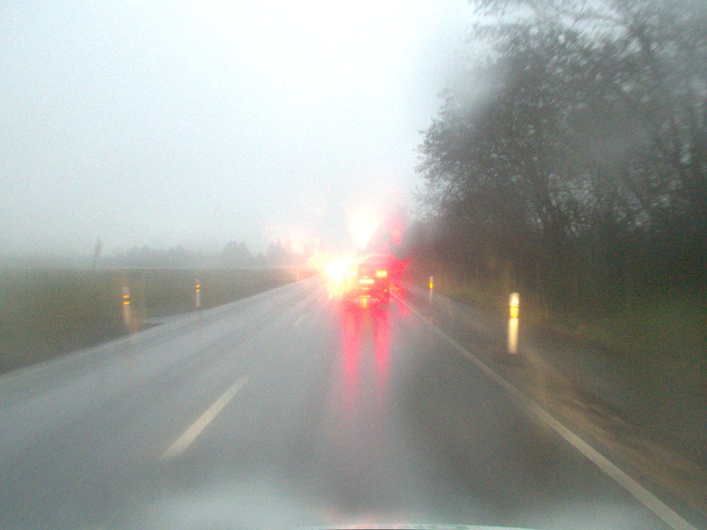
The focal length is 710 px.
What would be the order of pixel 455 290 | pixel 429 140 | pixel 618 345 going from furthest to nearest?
1. pixel 429 140
2. pixel 455 290
3. pixel 618 345

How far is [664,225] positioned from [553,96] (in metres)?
5.30

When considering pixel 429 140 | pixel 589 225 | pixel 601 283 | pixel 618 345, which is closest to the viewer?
pixel 618 345

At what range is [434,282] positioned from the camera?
26948 mm

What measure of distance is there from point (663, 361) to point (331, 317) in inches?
569

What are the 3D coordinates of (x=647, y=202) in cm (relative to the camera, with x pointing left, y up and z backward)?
(-850, 173, -2041)

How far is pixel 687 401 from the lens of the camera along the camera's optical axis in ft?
30.0

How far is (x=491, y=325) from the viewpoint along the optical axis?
12.9m

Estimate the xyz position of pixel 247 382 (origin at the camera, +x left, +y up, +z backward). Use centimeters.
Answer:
(136, -144, -924)

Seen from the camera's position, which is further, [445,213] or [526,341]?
[445,213]

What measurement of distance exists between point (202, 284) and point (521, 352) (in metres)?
16.9

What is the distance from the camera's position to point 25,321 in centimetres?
2555

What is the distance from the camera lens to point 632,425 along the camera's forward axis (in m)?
7.60

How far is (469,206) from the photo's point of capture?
1084 inches

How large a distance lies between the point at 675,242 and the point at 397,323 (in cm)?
1075

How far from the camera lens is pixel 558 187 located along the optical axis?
2468 centimetres

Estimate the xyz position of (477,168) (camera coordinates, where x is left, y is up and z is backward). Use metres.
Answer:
(-5.22, 3.85, -29.79)

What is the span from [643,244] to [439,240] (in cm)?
3757

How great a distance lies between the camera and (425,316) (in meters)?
26.9

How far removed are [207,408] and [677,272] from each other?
12994 millimetres

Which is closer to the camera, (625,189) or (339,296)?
(625,189)

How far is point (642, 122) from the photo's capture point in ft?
52.5

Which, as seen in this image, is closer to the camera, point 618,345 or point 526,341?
point 526,341
